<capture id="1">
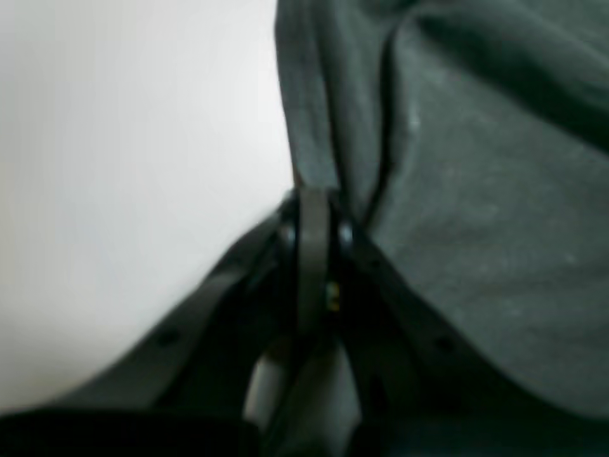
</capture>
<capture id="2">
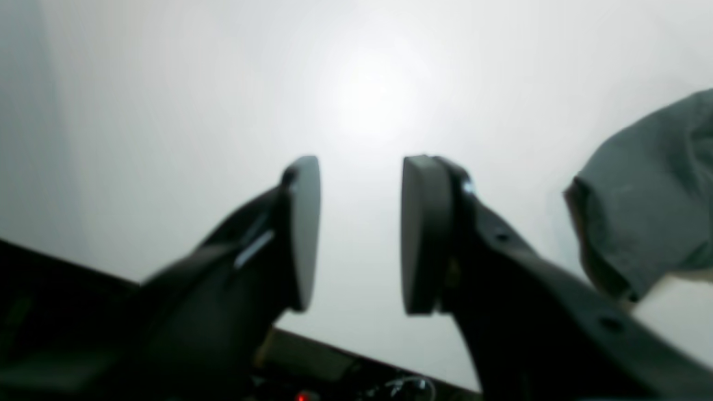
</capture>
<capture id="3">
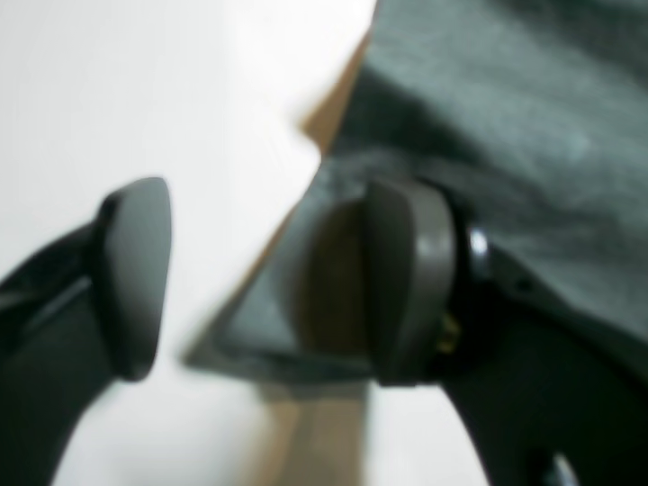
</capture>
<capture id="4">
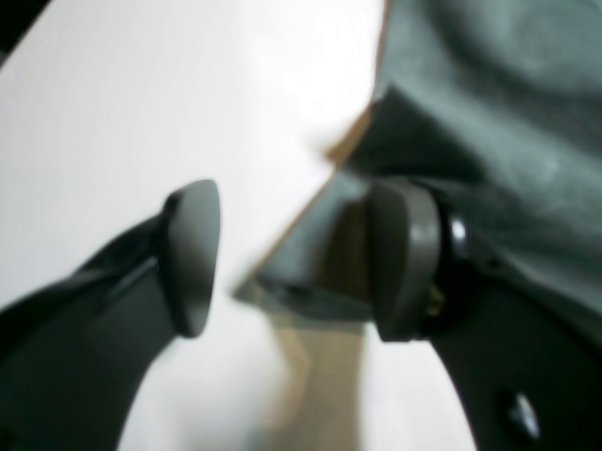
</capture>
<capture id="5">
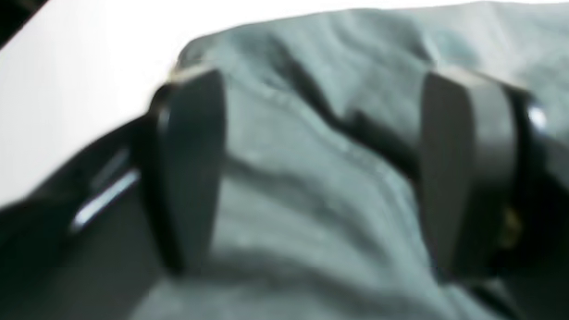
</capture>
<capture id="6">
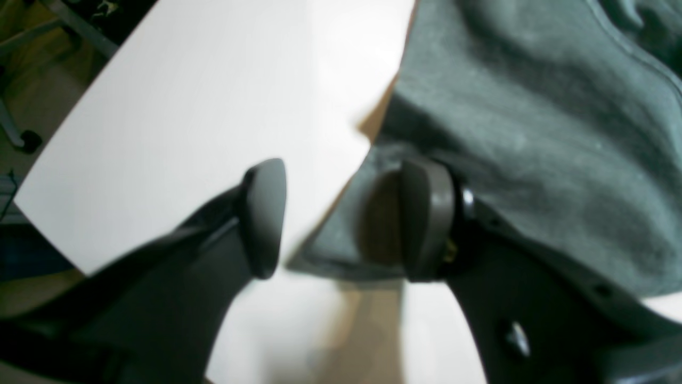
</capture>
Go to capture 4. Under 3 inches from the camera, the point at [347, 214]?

nope

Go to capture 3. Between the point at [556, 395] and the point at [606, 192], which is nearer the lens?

the point at [556, 395]

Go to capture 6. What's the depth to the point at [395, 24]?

5.2 inches

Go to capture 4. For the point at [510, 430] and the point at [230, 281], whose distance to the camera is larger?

the point at [230, 281]

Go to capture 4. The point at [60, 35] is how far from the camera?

5.2 inches

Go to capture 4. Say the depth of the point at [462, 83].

5.1 inches

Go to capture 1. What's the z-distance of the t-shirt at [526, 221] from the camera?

5.3 inches

